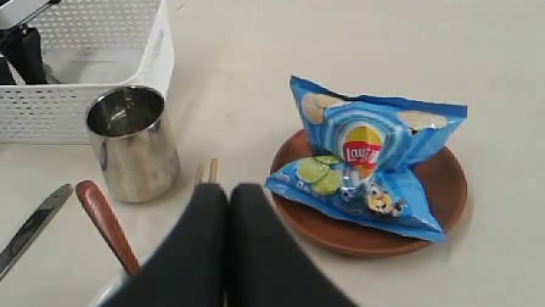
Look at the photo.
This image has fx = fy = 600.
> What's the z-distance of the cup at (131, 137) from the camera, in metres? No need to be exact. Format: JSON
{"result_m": 0.45}
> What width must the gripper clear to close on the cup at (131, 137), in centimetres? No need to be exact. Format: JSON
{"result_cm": 6}
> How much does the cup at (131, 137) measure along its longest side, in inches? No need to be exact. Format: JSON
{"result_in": 4}
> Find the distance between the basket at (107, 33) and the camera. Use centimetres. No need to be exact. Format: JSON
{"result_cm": 71}
